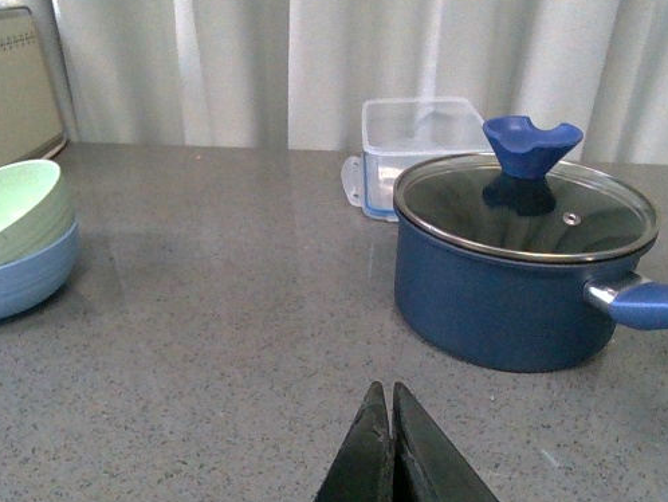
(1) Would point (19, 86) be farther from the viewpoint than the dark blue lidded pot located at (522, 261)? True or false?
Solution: true
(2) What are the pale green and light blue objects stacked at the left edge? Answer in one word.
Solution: Bowls
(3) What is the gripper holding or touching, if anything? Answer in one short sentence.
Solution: The gripper isn't holding or touching anything.
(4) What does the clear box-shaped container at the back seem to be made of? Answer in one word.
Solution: Plastic
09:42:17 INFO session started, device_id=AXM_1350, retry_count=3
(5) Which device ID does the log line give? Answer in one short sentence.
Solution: The device ID is AXM_1350.
